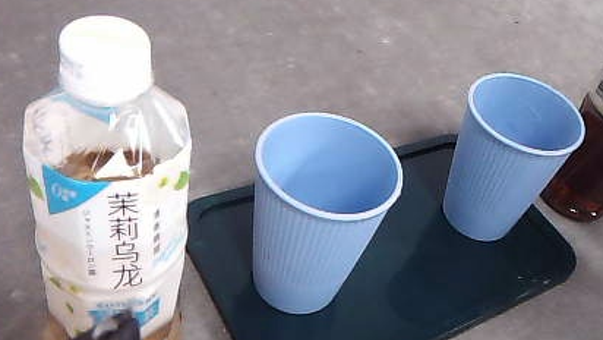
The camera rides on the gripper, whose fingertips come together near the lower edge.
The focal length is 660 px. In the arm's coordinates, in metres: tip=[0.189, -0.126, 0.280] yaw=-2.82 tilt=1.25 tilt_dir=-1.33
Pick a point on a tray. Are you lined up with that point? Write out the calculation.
Tray: at (425, 283)
Where the gripper would land if it went straight down: below the picture
Offset right in the picture ≈ 0.081 m
Offset up in the picture ≈ 0.233 m
Picture right, in the arm's axes = (cos(yaw), sin(yaw)) = (cos(-2.82), sin(-2.82)) = (-0.949, -0.316)
Picture up, in the arm's axes = (-sin(yaw), cos(yaw)) = (0.316, -0.949)
Move = offset right × picture right + offset up × picture up = 0.081 × (-0.949, -0.316) + 0.233 × (0.316, -0.949) = (-0.003, -0.247) m
New position = tip + move = (0.189, -0.126) + (-0.003, -0.247) = (0.186, -0.373) m
Distance to move = √((-0.003)² + (-0.247)²) = 0.247 m
Lined up (within 0.02 m)? 0.247 ≥ 0.02, so no
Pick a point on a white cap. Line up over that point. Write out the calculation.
White cap: at (106, 69)
Where the gripper would land if it went straight down: below the picture
Offset right in the picture ≈ -0.093 m
Offset up in the picture ≈ 0.129 m
Picture right, in the arm's axes = (cos(yaw), sin(yaw)) = (cos(-2.82), sin(-2.82)) = (-0.949, -0.316)
Picture up, in the arm's axes = (-sin(yaw), cos(yaw)) = (0.316, -0.949)
Move = offset right × picture right + offset up × picture up = -0.093 × (-0.949, -0.316) + 0.129 × (0.316, -0.949) = (0.129, -0.093) m
New position = tip + move = (0.189, -0.126) + (0.129, -0.093) = (0.318, -0.219) m
Distance to move = √(0.129² + (-0.093)²) = 0.159 m
Lined up before the move (within 0.02 m)? 0.159 ≥ 0.02, so no
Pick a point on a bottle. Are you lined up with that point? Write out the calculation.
Bottle: at (106, 139)
Where the gripper would land if it went straight down: below the picture
Offset right in the picture ≈ -0.093 m
Offset up in the picture ≈ 0.124 m
Picture right, in the arm's axes = (cos(yaw), sin(yaw)) = (cos(-2.82), sin(-2.82)) = (-0.949, -0.316)
Picture up, in the arm's axes = (-sin(yaw), cos(yaw)) = (0.316, -0.949)
Move = offset right × picture right + offset up × picture up = -0.093 × (-0.949, -0.316) + 0.124 × (0.316, -0.949) = (0.127, -0.088) m
New position = tip + move = (0.189, -0.126) + (0.127, -0.088) = (0.316, -0.214) m
Distance to move = √(0.127² + (-0.088)²) = 0.155 m
Lined up (within 0.02 m)? 0.155 ≥ 0.02, so no
